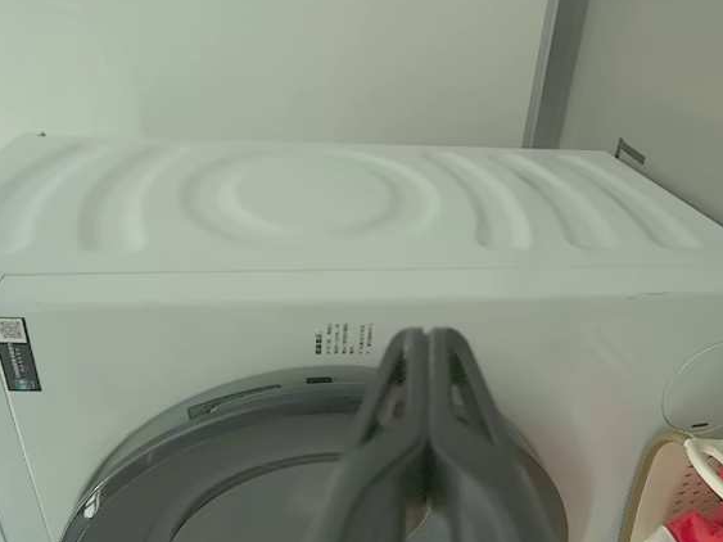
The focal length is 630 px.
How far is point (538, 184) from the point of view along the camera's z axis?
0.701 m

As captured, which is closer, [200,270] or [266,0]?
[200,270]

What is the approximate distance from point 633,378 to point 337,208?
0.309 metres

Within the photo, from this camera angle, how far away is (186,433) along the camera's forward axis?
46.8cm

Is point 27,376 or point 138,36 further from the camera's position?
point 138,36

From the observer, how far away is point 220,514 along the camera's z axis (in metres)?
0.553

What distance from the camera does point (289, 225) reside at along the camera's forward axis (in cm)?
56.8

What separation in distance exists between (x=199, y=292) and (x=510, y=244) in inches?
10.61

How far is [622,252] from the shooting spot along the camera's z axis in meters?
0.560

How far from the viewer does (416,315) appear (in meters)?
0.477

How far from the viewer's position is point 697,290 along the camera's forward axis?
0.498 m

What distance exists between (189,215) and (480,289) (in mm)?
267

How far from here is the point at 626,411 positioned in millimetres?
538

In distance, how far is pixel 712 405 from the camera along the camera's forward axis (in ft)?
1.781

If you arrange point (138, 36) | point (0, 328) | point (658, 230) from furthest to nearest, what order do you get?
point (138, 36), point (658, 230), point (0, 328)

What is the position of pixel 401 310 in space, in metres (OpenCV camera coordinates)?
(0.028, 0.030, 0.476)

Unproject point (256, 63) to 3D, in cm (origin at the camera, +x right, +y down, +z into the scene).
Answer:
(-15.0, -29.1, 90.9)

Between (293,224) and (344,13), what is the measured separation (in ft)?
1.487

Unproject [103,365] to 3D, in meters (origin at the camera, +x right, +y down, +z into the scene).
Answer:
(-0.188, 0.069, 0.469)

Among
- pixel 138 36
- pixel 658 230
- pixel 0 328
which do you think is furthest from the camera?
pixel 138 36

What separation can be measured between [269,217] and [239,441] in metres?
0.202

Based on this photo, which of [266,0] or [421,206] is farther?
[266,0]

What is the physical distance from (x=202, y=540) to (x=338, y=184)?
1.199ft
